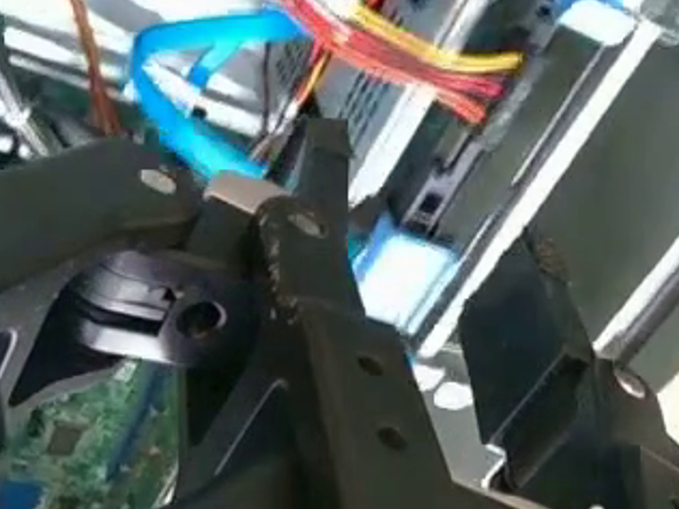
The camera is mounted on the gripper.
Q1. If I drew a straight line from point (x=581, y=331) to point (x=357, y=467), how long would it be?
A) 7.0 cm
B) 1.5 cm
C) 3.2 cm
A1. A) 7.0 cm

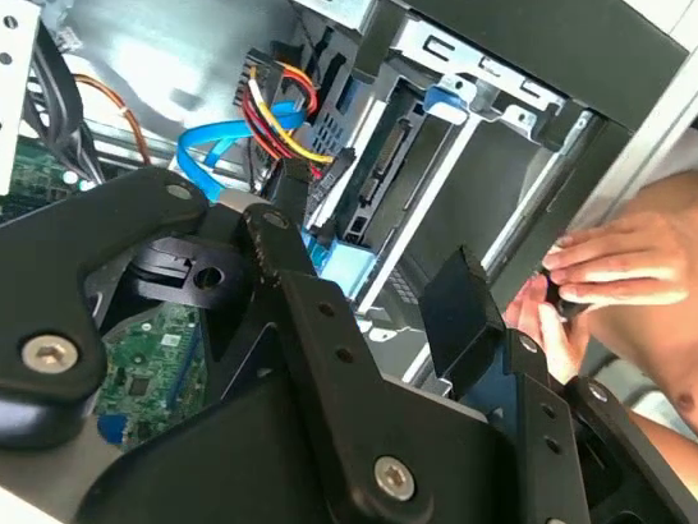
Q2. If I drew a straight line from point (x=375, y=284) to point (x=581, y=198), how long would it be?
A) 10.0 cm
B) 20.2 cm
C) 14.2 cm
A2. A) 10.0 cm

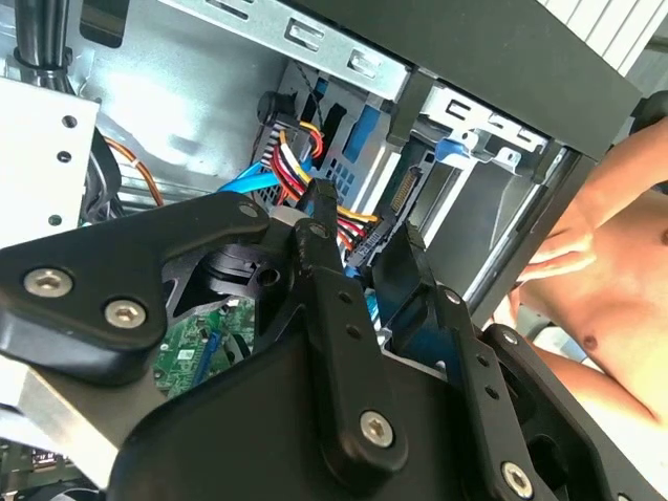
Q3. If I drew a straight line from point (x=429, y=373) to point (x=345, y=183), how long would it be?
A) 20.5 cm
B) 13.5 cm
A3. B) 13.5 cm

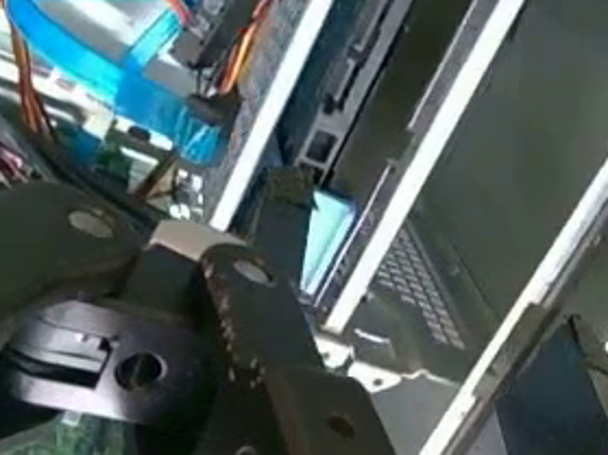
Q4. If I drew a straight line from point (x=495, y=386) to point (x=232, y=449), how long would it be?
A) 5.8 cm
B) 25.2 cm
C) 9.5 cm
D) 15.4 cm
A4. D) 15.4 cm

